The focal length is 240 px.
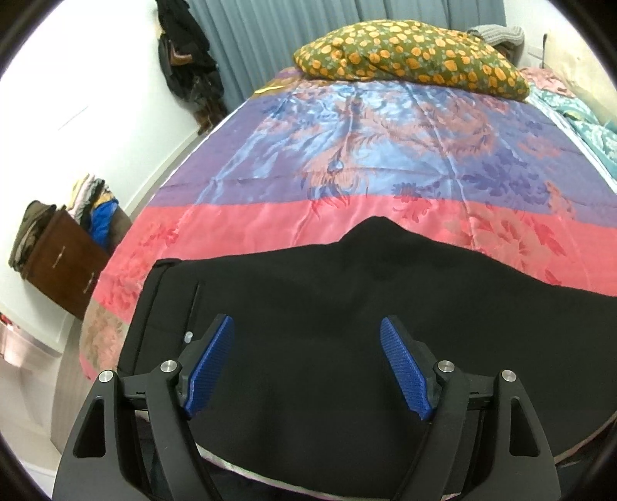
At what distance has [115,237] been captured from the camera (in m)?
1.116

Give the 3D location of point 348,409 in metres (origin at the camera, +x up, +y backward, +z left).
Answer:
(-0.122, -0.159, -0.034)

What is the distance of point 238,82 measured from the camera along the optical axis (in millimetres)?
2027

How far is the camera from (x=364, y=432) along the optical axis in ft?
0.475

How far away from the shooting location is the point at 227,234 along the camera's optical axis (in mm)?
343

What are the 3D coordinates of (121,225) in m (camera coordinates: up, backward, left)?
(0.187, -1.151, 1.138)

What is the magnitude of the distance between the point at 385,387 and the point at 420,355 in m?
0.111

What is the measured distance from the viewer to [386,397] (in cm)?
15.7

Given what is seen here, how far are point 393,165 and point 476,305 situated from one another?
0.265 m

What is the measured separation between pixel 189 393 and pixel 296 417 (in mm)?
139

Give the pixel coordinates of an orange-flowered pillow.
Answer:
(409, 58)

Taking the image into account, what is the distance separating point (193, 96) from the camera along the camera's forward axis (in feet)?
5.889

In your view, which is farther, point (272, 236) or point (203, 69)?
point (203, 69)

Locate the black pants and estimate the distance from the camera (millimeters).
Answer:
(347,328), 199 millimeters

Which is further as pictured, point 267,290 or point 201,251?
point 201,251

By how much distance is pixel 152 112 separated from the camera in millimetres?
1571

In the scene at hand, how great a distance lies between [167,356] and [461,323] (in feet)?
0.935

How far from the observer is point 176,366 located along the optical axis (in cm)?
6.8

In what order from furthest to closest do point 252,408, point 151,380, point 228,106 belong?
point 228,106
point 252,408
point 151,380
